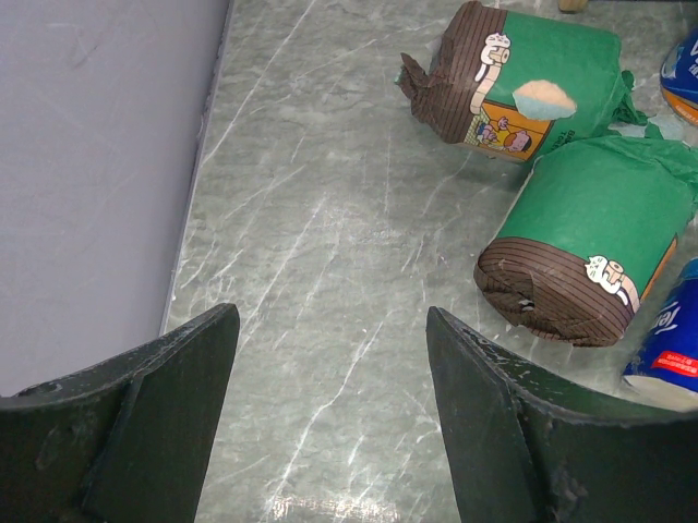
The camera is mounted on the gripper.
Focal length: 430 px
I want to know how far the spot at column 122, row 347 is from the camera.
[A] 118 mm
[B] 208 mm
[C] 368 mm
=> C
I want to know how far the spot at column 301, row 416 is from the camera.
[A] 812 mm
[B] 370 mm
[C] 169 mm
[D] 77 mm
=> B
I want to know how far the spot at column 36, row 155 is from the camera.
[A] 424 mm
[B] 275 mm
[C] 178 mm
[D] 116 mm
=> B
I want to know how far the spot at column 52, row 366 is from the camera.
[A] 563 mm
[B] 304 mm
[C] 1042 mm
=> B
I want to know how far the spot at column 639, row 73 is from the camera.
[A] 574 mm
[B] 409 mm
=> B
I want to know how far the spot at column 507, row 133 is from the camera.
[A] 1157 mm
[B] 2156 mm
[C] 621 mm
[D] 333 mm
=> D
